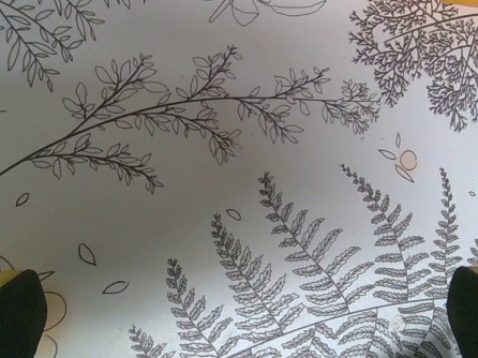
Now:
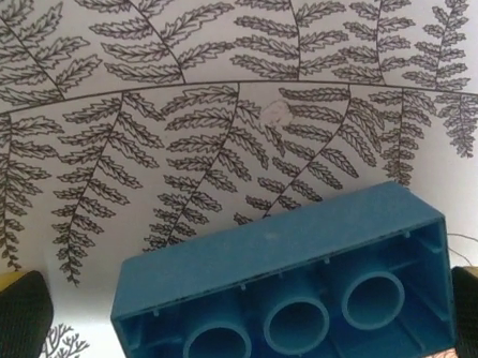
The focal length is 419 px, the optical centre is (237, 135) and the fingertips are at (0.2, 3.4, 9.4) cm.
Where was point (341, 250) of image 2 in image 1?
out of view
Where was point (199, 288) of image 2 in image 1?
out of view
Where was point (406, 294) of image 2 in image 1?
out of view
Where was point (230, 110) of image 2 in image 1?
[373, 326]
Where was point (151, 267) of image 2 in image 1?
out of view
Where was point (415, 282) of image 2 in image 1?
out of view
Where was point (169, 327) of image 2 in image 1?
out of view
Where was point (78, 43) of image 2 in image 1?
[293, 297]
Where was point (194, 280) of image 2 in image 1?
out of view
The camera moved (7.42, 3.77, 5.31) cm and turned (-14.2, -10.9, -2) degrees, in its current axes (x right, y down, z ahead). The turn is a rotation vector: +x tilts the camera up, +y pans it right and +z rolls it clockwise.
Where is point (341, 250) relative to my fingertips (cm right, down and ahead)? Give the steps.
In image 1: out of view, so can't triangulate
Depth: about 7.9 cm
Right of the camera = (x - centre x) * depth / focal length = (341 - 237) * 7.9 / 419 = 2.0 cm
Down from the camera = (y - centre y) * depth / focal length = (250 - 135) * 7.9 / 419 = 2.2 cm
From the fingertips = (right, down, depth) - fingertips = (2.0, 2.2, 7.9) - (0.2, 3.4, 9.4) = (1.8, -1.2, -1.5) cm
Between the fingers? maybe
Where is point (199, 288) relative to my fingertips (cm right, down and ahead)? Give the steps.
In image 1: out of view, so can't triangulate
Depth: about 7.8 cm
Right of the camera = (x - centre x) * depth / focal length = (199 - 237) * 7.8 / 419 = -0.7 cm
Down from the camera = (y - centre y) * depth / focal length = (288 - 135) * 7.8 / 419 = 2.8 cm
From the fingertips = (right, down, depth) - fingertips = (-0.7, 2.8, 7.8) - (0.2, 3.4, 9.4) = (-0.9, -0.6, -1.6) cm
Between the fingers? maybe
